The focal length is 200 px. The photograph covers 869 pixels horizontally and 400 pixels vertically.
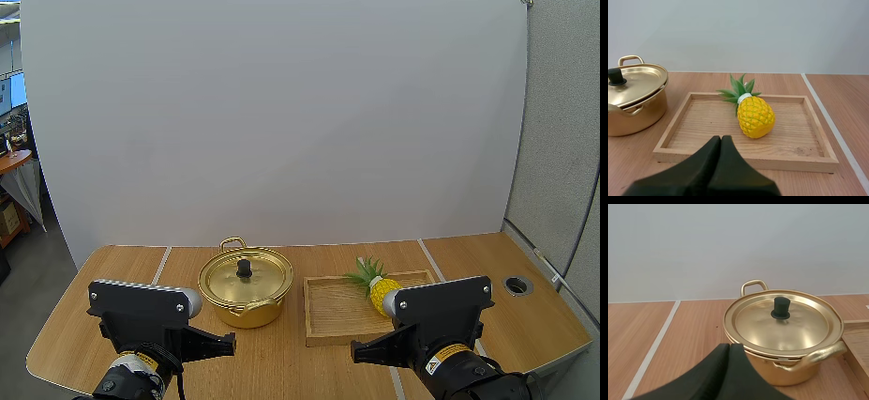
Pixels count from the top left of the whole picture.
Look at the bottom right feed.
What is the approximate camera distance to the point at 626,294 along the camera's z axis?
0.497m

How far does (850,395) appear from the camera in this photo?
25.0cm

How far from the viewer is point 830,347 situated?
20.1cm

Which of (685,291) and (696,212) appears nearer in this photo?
(696,212)

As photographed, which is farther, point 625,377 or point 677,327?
point 677,327

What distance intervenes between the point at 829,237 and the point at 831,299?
0.480ft

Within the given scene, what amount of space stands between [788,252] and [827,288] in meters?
0.140

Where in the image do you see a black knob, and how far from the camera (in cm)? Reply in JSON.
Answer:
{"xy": [780, 308], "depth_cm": 27.3}

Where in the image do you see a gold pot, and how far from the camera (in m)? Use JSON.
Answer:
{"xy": [785, 334], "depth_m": 0.252}

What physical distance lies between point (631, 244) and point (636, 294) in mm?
123

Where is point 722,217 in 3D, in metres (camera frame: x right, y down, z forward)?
(-0.031, -0.171, 0.407)

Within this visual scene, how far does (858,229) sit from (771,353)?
361 millimetres

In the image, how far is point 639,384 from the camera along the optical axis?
0.953ft

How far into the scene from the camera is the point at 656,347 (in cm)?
35.8

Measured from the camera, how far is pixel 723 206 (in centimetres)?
39.7

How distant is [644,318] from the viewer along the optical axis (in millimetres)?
442

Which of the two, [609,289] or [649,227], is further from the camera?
[609,289]

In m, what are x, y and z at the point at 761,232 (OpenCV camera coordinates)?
(0.050, -0.148, 0.420)

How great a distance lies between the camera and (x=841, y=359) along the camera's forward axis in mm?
305
